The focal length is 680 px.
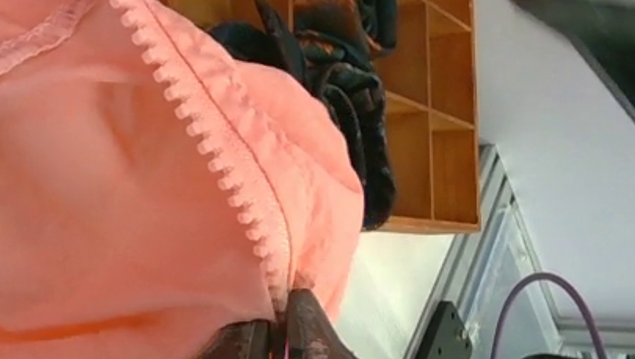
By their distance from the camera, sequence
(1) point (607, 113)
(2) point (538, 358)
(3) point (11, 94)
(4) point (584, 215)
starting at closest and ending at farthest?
(3) point (11, 94) → (2) point (538, 358) → (1) point (607, 113) → (4) point (584, 215)

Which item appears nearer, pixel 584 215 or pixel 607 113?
pixel 607 113

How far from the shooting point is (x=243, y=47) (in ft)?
1.056

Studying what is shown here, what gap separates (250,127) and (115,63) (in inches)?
1.52

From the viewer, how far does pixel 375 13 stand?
0.427 m

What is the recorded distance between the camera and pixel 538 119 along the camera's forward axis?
70.4 cm

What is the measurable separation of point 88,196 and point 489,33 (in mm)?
569

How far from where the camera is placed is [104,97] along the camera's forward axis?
15.2cm

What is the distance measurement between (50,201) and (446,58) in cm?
47.3

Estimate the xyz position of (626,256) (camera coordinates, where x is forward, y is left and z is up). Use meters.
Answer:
(0.774, -0.346, -0.087)

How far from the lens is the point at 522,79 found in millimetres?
679

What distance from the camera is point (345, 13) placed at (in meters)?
0.386

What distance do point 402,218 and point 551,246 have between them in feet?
1.355

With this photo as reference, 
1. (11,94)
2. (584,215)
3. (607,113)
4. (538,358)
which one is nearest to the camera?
(11,94)

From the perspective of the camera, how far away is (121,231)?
15.3cm

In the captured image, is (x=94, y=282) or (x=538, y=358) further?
(x=538, y=358)

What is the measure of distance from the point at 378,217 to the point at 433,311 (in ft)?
0.748

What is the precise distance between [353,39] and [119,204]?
265mm

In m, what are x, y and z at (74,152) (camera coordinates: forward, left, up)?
(0.152, 0.056, 0.006)

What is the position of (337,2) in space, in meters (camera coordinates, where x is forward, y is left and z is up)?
(0.384, -0.011, 0.098)

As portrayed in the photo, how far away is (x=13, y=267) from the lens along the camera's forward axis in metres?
0.157

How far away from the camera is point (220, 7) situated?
39.8 cm
